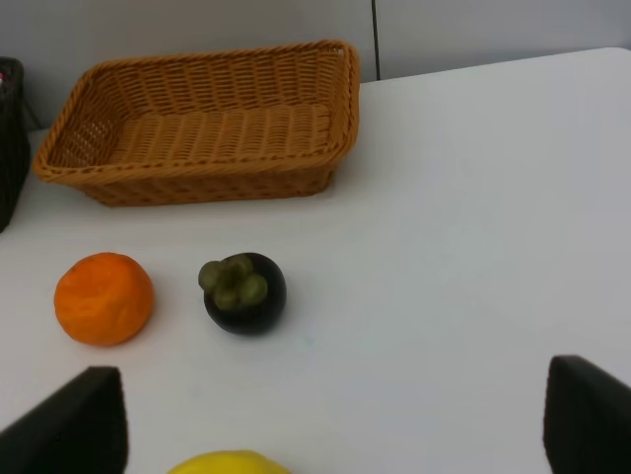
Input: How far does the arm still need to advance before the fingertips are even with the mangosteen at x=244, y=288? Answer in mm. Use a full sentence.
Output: Moving straight along its axis, the tool tip reaches the level of the mangosteen at x=244, y=288 after 278 millimeters.
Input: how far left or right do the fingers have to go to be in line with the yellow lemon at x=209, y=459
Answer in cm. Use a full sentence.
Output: Seen from the wrist camera, the yellow lemon at x=209, y=459 is offset from the fingertips by 5.9 centimeters to the left.
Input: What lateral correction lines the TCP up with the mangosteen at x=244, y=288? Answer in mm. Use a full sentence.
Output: The left-right offset of the mangosteen at x=244, y=288 with respect to the end effector is 46 millimeters to the left.
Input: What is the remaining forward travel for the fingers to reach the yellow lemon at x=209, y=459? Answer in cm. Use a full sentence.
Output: Measured along the approach axis, the fingertips are short of the yellow lemon at x=209, y=459 by 17.2 centimeters.
